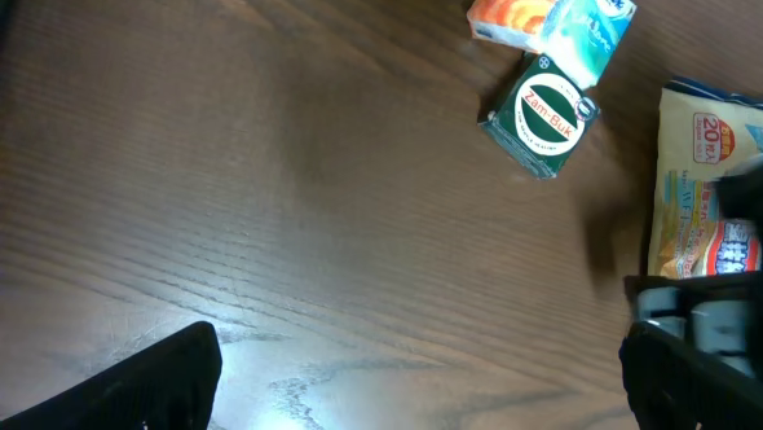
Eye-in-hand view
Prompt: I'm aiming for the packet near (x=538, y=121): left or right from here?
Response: From what I can see, right.

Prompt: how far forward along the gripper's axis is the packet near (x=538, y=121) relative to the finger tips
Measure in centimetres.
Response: Roughly 20.7 cm ahead of the tips.

